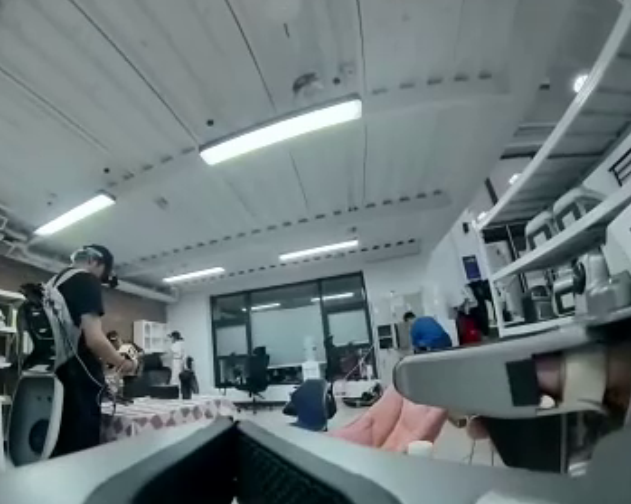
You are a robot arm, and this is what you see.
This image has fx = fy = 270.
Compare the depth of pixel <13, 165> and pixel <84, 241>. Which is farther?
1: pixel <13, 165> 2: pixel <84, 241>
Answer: 2
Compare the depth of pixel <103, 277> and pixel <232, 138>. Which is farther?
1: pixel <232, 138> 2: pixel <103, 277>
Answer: 1
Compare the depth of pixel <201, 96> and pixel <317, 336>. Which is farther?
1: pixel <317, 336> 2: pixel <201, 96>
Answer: 1
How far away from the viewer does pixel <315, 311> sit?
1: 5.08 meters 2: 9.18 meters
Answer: 1
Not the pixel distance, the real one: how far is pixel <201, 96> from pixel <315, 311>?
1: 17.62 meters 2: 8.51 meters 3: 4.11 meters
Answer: 3
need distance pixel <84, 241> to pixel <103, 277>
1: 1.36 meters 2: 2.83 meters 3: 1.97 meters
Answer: 2
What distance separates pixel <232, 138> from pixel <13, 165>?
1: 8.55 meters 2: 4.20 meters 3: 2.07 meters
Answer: 3
